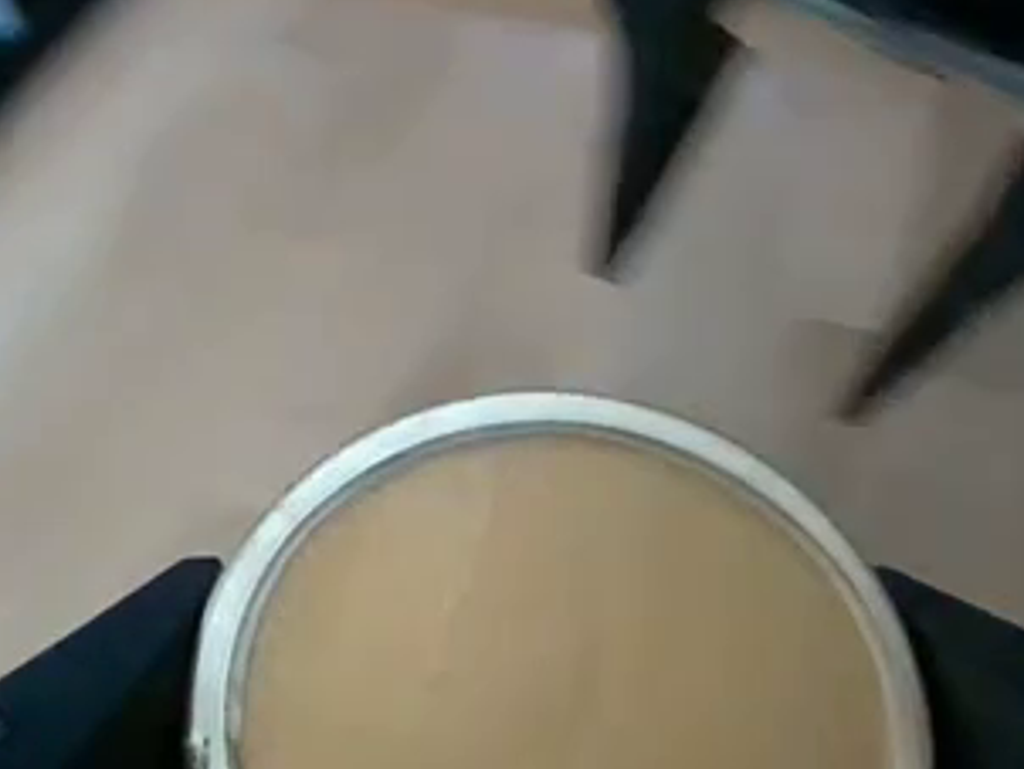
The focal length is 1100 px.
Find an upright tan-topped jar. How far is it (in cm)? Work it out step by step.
Position in the image: (557, 706)
Edges: (191, 708), (927, 708)
Size in the image = 927 - 191 = 736 px
Physical size ≈ 5.8 cm
Distance from the camera = focal length * physical size / size in the image = 1100 * 5.8 / 736 = 8.7 cm
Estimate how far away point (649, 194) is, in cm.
28.2
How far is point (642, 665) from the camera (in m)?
0.091
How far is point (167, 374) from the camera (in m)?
0.381
